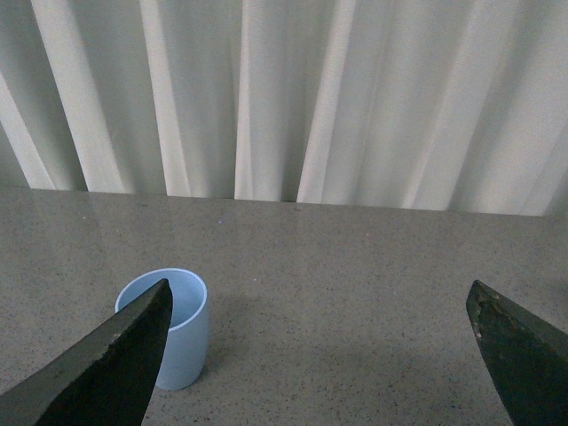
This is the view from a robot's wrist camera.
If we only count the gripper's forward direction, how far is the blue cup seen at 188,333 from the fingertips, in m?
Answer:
Estimated 0.132 m.
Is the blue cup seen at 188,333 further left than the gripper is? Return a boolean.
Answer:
True
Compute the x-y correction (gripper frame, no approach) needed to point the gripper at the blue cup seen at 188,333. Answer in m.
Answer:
Shift 0.089 m to the left and 0.163 m down.
